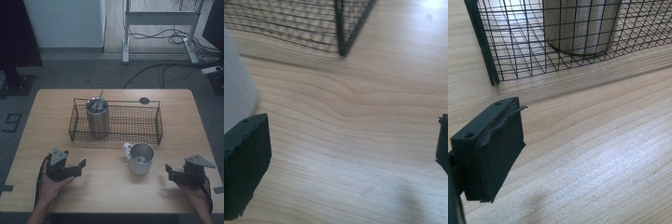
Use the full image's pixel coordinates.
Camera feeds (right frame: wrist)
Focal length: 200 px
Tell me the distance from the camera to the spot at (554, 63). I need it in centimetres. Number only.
22.2
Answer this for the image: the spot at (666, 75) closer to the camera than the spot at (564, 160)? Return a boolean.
false
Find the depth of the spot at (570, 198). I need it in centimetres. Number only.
13.4
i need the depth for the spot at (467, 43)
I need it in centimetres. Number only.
24.4
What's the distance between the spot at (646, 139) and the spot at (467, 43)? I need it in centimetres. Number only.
21.8
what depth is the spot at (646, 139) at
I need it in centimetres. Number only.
16.1
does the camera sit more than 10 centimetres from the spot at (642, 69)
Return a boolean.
true
